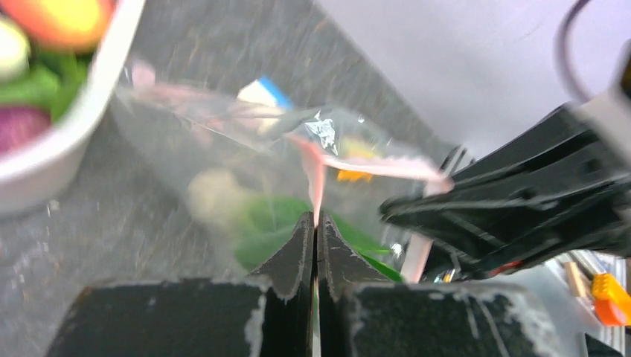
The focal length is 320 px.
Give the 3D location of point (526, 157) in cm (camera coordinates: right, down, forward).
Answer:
(12.1, -1.3, 18.7)

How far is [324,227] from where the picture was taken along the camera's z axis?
120 mm

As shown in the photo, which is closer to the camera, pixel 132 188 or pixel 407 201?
pixel 407 201

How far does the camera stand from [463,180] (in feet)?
0.644

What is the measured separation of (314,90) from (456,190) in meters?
0.418

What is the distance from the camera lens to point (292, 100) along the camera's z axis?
0.533 metres

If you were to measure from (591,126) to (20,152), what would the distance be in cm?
34.4

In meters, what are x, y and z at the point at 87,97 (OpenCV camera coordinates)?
(-0.173, -0.061, 0.237)

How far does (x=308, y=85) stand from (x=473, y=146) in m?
0.388

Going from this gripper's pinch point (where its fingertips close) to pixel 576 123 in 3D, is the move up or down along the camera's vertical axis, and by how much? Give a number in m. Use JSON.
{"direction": "up", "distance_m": 0.050}

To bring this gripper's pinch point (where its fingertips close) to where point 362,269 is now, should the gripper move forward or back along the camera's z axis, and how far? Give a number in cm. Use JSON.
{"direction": "back", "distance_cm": 6.6}

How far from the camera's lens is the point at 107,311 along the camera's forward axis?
0.108 ft

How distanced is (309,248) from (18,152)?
0.220 meters

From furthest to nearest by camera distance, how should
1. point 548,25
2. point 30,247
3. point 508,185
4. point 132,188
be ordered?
point 548,25, point 132,188, point 30,247, point 508,185

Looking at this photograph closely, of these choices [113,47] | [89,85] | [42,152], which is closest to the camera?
[42,152]

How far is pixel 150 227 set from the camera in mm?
358

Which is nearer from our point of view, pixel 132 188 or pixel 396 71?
pixel 132 188

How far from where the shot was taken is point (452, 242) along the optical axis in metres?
0.215

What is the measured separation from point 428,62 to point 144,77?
0.514 meters

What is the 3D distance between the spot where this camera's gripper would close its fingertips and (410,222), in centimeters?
8.0

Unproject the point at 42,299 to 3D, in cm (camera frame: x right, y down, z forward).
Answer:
(-25.5, 11.0, 29.3)

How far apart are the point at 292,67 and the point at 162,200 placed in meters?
0.320

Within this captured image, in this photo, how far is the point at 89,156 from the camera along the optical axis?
356 mm

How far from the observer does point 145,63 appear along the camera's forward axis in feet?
1.416

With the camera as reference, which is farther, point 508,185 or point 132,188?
point 132,188

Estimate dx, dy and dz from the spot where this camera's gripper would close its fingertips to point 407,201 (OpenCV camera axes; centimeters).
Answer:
(5.5, -0.5, 4.9)

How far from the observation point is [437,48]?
622mm
